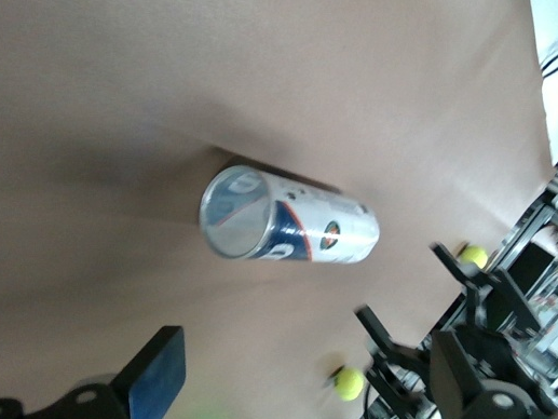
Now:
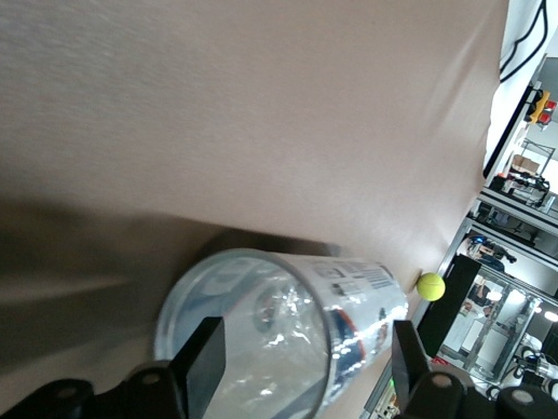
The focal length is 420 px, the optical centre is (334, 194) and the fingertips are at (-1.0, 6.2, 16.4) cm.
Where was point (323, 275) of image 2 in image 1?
[284, 187]
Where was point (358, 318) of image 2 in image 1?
[304, 218]
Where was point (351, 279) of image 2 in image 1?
[310, 197]
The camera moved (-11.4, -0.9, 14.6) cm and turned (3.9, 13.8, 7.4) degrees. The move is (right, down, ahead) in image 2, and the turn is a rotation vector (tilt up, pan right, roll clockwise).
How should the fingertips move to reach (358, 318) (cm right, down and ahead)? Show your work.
In image 1: (304, 218)
Lens distortion: small
With the camera's turn undone = (304, 218) rotated by (-3.9, -13.8, -7.4) degrees = (204, 259)
Shift in x = 204 - 358 = -154 px
Pixels from centre = 204 - 334 = -130 px
Depth = (focal length * move right - pixels from centre * move ahead) / shift = (420 * (-11.4) - (-130) * 14.6) / (-154) = (-4788 - (-1898)) / (-154) = -2890 / (-154) = 18.8 cm
Right of the camera = (x - centre x) * depth / focal length = (358 - 334) * 18.8 / 420 = 1.1 cm
Down from the camera = (y - centre y) * depth / focal length = (318 - 194) * 18.8 / 420 = 5.6 cm
From the fingertips = (right, down, depth) - fingertips = (1.1, 5.6, 18.8) - (-1.0, 6.2, 16.4) = (2.1, -0.6, 2.4) cm
If I closed now, would that point be between the fingertips? no
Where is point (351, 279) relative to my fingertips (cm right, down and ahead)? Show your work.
In image 1: (310, 197)
Lens distortion: small
With the camera's turn undone = (310, 197) rotated by (-3.9, -13.8, -7.4) degrees = (208, 236)
Shift in x = 208 - 351 = -143 px
Pixels from centre = 208 - 334 = -126 px
Depth = (focal length * move right - pixels from centre * move ahead) / shift = (420 * (-11.4) - (-126) * 14.6) / (-143) = (-4788 - (-1839.6)) / (-143) = -2948.4 / (-143) = 20.6 cm
Right of the camera = (x - centre x) * depth / focal length = (351 - 334) * 20.6 / 420 = 0.8 cm
Down from the camera = (y - centre y) * depth / focal length = (279 - 194) * 20.6 / 420 = 4.2 cm
From the fingertips = (right, down, depth) - fingertips = (0.8, 4.2, 20.6) - (-1.0, 6.2, 16.4) = (1.8, -2.0, 4.2) cm
If I closed now, would that point be between the fingertips? no
